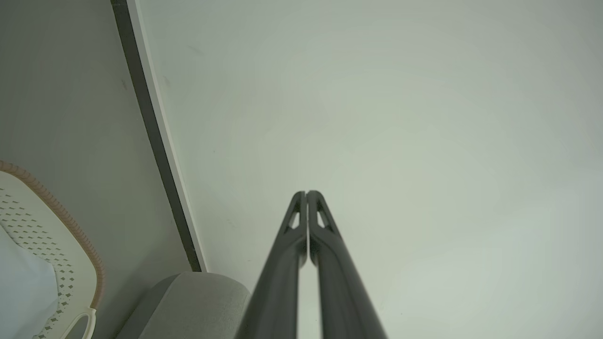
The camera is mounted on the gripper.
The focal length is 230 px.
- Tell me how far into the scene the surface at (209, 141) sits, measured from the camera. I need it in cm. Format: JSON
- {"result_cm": 69.3}
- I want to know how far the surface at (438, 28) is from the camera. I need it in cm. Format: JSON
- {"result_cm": 53.9}
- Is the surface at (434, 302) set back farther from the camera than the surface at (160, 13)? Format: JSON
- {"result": true}
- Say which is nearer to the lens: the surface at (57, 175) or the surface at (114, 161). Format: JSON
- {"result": "surface at (57, 175)"}
